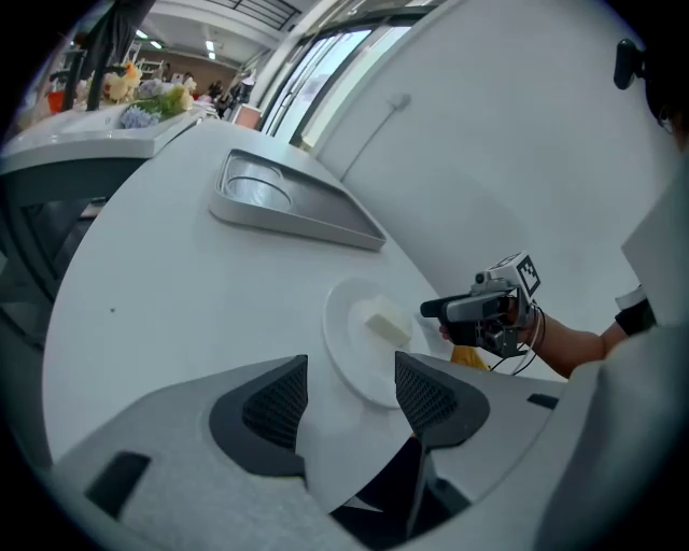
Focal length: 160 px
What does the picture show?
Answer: A wide-angle view past a gripper's two dark jaws shows a white table with a metal tray and a white plate holding a pale block, while a person at the right holds another gripper device.
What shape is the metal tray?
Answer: Rectangular with rounded corners
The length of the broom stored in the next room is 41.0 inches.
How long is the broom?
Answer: The broom is 41.0 inches long.
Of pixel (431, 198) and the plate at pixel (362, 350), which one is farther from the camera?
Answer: pixel (431, 198)
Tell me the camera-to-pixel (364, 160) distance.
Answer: 71.0 cm
